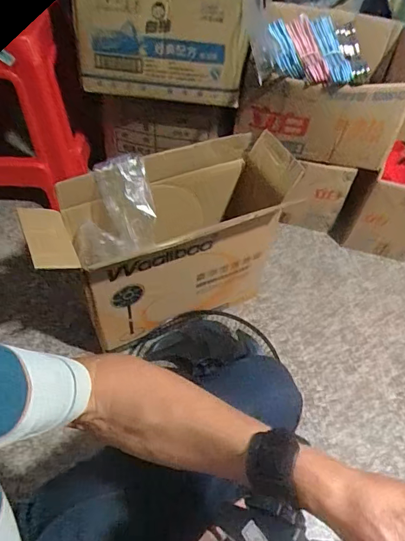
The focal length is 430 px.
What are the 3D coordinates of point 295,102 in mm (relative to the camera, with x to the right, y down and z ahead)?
(204, -365, 936)

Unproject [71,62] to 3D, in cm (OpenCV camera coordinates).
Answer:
(-29.8, -47.3, 97.8)

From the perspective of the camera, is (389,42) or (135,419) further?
(389,42)

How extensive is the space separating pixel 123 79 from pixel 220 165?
1.018 ft

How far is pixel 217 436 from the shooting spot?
1.088 feet

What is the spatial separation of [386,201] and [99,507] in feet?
3.202

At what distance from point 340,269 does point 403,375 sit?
0.323 meters

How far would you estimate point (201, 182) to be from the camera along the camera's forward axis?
3.001 ft

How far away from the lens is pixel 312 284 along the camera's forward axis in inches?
45.80

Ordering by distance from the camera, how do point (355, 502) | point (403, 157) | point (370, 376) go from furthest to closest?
1. point (403, 157)
2. point (370, 376)
3. point (355, 502)

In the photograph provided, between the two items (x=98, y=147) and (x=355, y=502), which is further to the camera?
(x=98, y=147)

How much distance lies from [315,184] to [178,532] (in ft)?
2.977

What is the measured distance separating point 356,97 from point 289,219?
413 mm

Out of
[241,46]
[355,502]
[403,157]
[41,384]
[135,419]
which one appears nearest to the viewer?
[355,502]

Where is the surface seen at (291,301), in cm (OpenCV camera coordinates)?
(23.2, 8.1, 112.4)

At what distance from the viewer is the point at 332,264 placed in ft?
3.986

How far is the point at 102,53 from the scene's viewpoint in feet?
3.112

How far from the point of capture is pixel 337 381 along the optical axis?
1009 millimetres

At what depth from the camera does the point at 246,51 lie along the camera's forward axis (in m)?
0.909

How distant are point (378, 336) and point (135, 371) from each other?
2.864 feet

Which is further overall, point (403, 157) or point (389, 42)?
point (403, 157)

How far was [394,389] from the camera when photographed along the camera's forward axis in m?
1.000

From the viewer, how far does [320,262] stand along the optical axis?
1.218 m
